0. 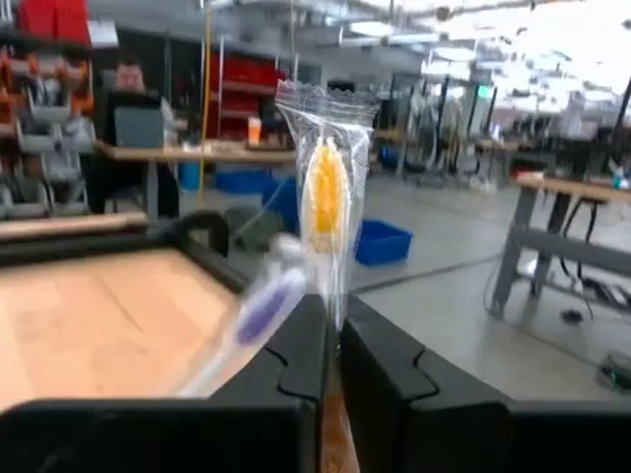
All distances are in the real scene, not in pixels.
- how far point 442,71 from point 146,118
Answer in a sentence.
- I'd say 4.30 m.
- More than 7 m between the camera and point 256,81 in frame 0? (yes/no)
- no
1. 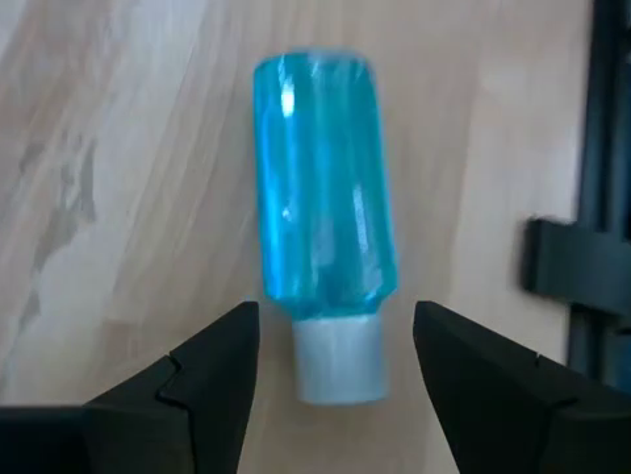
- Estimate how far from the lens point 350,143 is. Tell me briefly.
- 0.11 m from the camera.
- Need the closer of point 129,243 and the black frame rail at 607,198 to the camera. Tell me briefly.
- Point 129,243.
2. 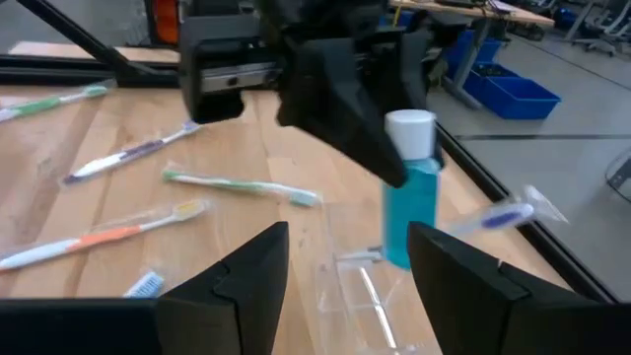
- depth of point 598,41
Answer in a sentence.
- The camera is 4.79 m from point 598,41.
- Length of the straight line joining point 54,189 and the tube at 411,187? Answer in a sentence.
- It comes to 0.38 m.
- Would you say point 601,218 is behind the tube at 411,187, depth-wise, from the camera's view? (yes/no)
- yes
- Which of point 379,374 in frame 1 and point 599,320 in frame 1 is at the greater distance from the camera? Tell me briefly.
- point 599,320 in frame 1
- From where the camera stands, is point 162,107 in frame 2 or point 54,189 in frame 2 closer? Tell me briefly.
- point 54,189 in frame 2
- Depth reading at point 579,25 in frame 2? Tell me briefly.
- Somewhere near 4.89 m.
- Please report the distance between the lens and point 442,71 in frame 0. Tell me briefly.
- 5.27 m.
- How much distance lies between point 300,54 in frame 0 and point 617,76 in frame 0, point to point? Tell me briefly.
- roughly 3.43 m
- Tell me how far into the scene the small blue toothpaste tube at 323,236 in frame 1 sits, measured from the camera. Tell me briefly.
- 0.10 m, roughly.
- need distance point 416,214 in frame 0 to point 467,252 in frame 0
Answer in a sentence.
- It's about 1.13 m.
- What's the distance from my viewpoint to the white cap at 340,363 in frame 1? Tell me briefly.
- 0.10 m or so.
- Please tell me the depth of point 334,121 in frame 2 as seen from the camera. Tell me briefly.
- 0.17 m from the camera.
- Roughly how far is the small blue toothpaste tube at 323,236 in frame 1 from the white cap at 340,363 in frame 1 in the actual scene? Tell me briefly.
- Approximately 0.03 m.
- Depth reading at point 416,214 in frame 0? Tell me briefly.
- 4.67 m from the camera.
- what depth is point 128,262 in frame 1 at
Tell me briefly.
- 0.11 m.
